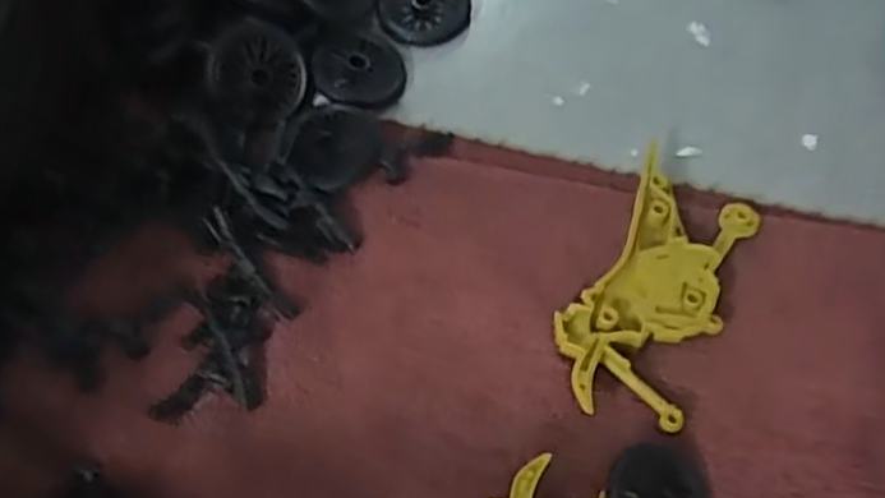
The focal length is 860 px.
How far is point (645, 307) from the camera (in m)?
0.299
